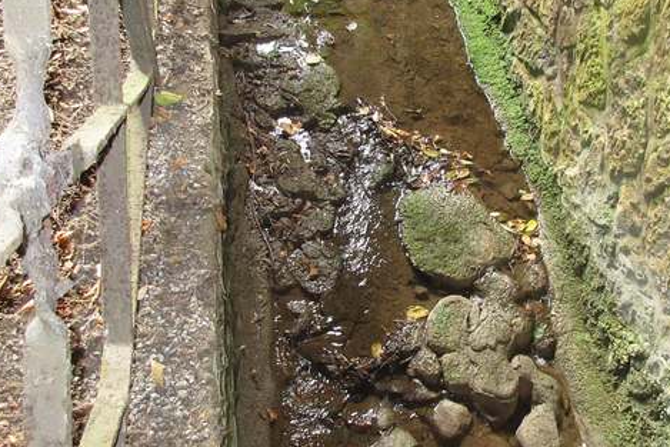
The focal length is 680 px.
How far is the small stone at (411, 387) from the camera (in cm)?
266.8
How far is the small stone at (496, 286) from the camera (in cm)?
298.6
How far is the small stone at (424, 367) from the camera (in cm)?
268.2
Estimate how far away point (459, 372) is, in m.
2.65
